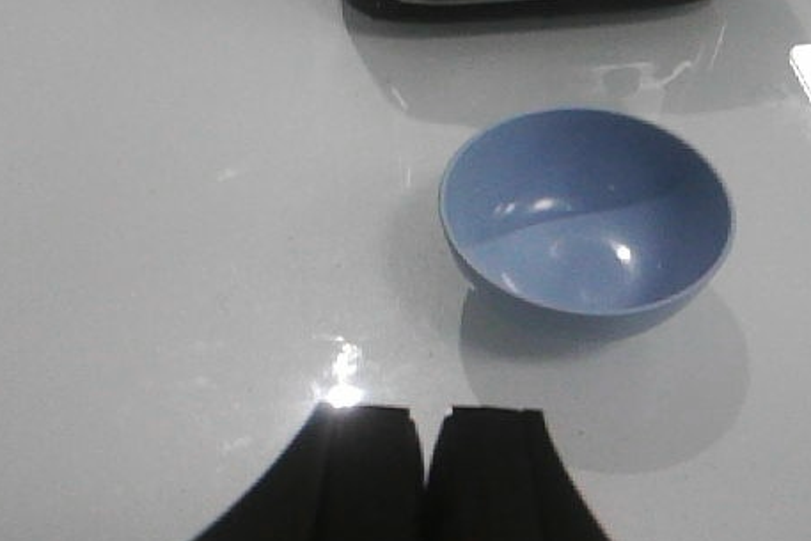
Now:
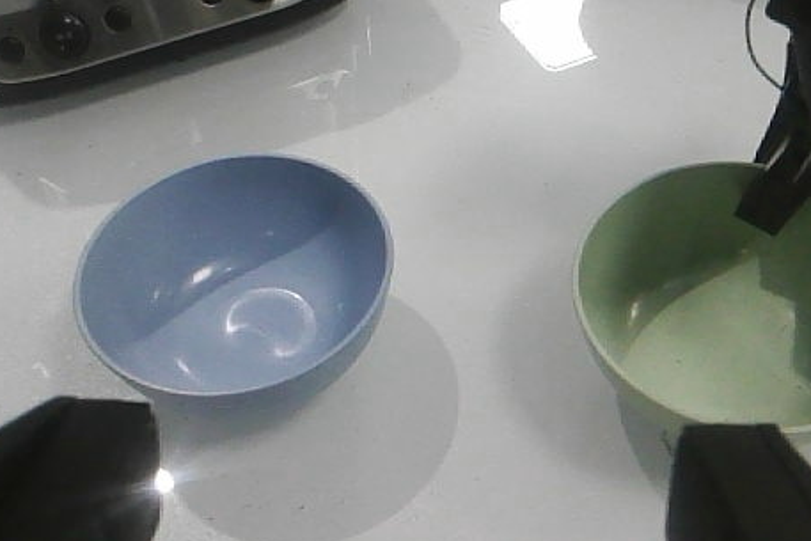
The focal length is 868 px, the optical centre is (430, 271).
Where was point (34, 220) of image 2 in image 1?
[393, 123]
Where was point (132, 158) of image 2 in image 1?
[485, 92]
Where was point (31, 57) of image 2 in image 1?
out of view
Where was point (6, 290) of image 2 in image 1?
[361, 174]
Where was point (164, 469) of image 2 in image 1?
[467, 361]
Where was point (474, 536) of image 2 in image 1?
[740, 514]
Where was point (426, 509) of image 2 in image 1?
[697, 475]
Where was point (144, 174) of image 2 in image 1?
[493, 109]
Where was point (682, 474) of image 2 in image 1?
on the gripper
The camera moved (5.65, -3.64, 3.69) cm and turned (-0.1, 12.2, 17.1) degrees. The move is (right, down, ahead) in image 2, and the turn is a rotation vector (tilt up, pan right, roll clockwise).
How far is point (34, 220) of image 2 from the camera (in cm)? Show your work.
In image 1: (393, 123)
Lens distortion: small
Without the rotation = (393, 123) rotated by (0.1, -12.2, -17.1) degrees = (161, 162)
Shift in x = 161 - 34 = 127 px
Pixels from centre = 161 - 430 = -269 px
Depth = (focal length * move right - pixels from centre * move ahead) / shift = (868 * 5.65 - (-269) * 3.69) / 127 = (4904.2 - (-992.61)) / 127 = 5896.81 / 127 = 46.4 cm
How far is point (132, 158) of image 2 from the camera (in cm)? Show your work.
In image 1: (485, 92)
Lens distortion: small
Without the rotation = (485, 92) rotated by (0.1, -12.2, -17.1) degrees = (245, 107)
Shift in x = 245 - 132 = 113 px
Pixels from centre = 245 - 430 = -185 px
Depth = (focal length * move right - pixels from centre * move ahead) / shift = (868 * 5.65 - (-185) * 3.69) / 113 = (4904.2 - (-682.65)) / 113 = 5586.85 / 113 = 49.4 cm
